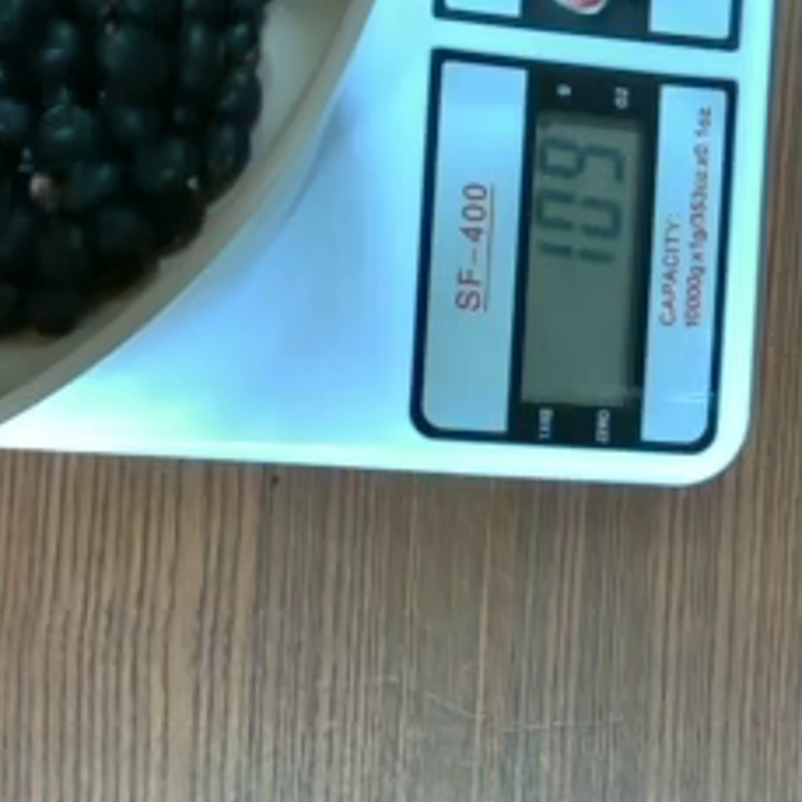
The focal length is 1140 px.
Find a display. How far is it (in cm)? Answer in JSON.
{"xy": [583, 267], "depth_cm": 20.2}
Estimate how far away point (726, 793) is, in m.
0.225
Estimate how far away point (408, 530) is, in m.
0.221
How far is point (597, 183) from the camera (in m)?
0.202
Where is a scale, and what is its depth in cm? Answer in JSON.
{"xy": [481, 316], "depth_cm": 20.0}
